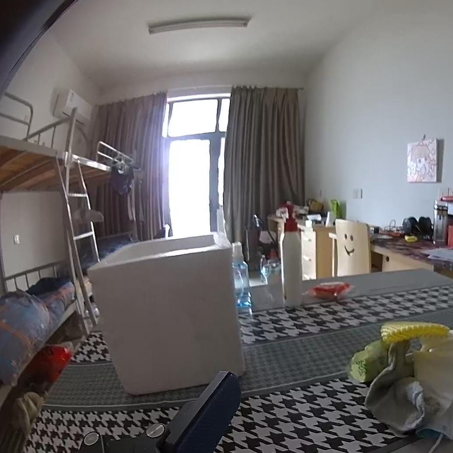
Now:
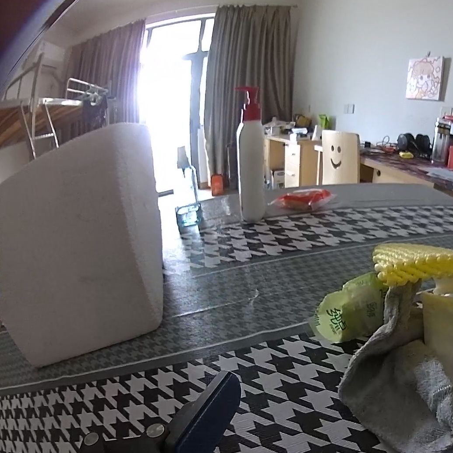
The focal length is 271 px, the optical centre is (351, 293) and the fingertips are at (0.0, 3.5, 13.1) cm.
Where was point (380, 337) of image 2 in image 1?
[386, 372]
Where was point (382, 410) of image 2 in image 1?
[389, 412]
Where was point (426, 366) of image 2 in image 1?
[411, 384]
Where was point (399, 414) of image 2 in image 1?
[399, 413]
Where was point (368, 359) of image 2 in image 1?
[380, 387]
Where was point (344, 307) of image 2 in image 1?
[366, 359]
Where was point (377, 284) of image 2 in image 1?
[384, 346]
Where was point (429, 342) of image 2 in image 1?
[416, 376]
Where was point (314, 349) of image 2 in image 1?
[348, 386]
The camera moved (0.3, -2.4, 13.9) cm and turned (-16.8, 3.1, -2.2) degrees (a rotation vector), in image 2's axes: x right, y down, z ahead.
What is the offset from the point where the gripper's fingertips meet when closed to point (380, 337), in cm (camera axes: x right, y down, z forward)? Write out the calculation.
Match in image 1: (386, 372)
Lens distortion: too large to triangulate
Estimated depth ~ 15.4 cm
Right of the camera = (x - centre x) * depth / focal length = (380 - 351) * 15.4 / 271 = 1.6 cm
Down from the camera = (y - centre y) * depth / focal length = (337 - 293) * 15.4 / 271 = 2.5 cm
From the fingertips = (right, down, depth) - fingertips = (1.6, 2.5, 15.4) - (0.0, 3.5, 13.1) = (1.6, -1.0, 2.3) cm
Would closing now pinch that exact spot? no
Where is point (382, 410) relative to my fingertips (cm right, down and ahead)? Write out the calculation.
Match in image 1: (389, 412)
Lens distortion: too large to triangulate
Estimated depth ~ 14.4 cm
Right of the camera ~ 1.7 cm
Down from the camera ~ 6.7 cm
From the fingertips = (right, down, depth) - fingertips = (1.7, 6.7, 14.4) - (0.0, 3.5, 13.1) = (1.7, 3.2, 1.3) cm
Would closing now pinch that exact spot? no
